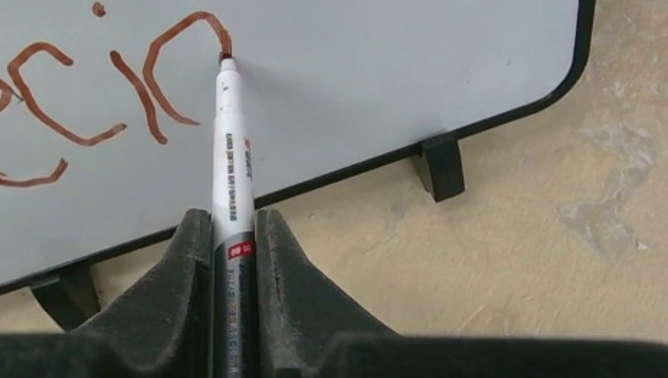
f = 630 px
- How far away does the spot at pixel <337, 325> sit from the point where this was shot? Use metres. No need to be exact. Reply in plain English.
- 0.08 metres or so.
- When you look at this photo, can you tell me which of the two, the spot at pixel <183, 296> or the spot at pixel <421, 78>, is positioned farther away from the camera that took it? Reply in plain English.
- The spot at pixel <421, 78>, it's more distant.
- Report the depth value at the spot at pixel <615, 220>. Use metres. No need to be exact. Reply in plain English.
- It's 0.28 metres away.
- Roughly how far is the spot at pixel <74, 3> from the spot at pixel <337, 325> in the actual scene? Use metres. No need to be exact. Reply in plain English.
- ~0.13 metres
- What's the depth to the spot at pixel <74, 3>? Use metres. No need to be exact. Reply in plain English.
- It's 0.16 metres away.
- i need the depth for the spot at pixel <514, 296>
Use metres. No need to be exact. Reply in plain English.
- It's roughly 0.27 metres from the lens.
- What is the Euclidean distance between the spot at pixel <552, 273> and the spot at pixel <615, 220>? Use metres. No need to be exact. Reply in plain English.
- Somewhere around 0.03 metres.
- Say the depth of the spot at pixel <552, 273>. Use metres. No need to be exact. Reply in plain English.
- 0.27 metres.
